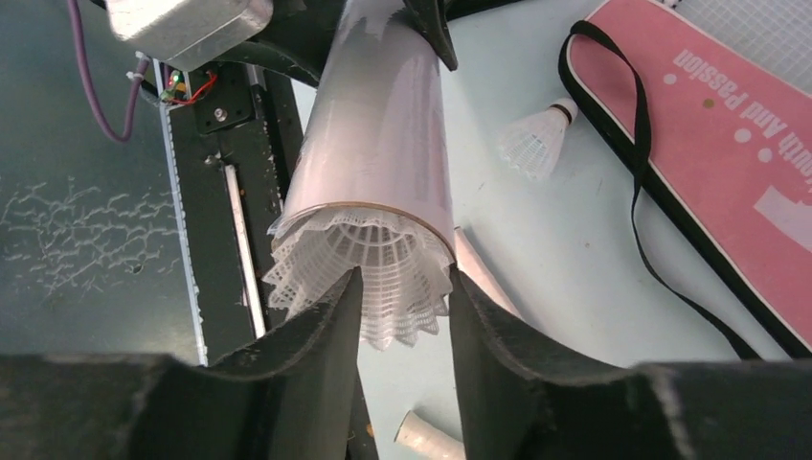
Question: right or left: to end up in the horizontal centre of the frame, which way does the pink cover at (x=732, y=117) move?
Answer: left

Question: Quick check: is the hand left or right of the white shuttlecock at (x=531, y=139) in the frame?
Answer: left

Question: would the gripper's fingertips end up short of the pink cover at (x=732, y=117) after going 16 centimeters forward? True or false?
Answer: true

